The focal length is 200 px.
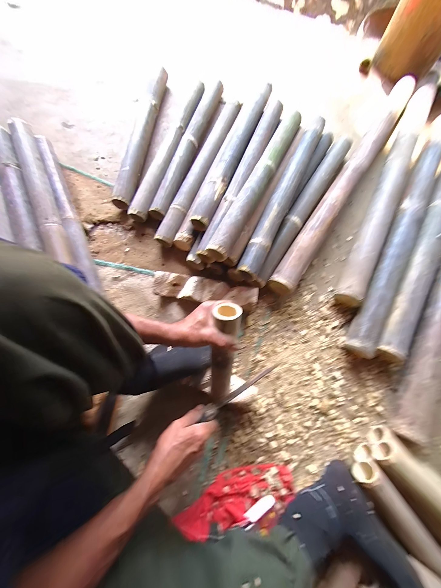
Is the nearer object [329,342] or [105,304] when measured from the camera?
[105,304]

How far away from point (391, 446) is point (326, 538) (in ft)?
0.764

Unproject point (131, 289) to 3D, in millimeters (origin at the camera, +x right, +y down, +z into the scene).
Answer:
(-278, -13, 632)

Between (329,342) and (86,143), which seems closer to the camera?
(329,342)

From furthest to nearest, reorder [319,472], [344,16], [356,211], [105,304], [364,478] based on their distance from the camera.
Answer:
[344,16] > [356,211] > [319,472] > [364,478] > [105,304]

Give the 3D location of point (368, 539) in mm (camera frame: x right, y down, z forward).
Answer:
(293, 486, 400)

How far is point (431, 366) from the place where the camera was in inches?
20.45

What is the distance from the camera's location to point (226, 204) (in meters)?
0.594

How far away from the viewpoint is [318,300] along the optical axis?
0.637m

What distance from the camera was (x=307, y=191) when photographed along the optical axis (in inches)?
26.03

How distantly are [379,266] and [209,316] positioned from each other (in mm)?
565

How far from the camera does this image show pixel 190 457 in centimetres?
36.8

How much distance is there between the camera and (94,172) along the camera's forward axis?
28.98 inches

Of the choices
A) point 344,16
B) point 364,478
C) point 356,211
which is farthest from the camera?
point 344,16

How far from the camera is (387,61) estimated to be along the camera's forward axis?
881 millimetres

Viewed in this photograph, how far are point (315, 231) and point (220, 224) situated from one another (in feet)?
0.994

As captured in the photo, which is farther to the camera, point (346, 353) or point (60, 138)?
point (60, 138)

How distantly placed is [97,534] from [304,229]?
77.6 cm

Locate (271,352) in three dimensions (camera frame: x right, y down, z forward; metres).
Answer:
(0.150, 0.172, 0.594)

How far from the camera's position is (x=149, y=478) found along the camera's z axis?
32.3cm

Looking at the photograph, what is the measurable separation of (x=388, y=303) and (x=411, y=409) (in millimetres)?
266

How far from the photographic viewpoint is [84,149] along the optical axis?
30.11 inches

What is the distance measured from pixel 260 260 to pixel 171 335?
0.307 m
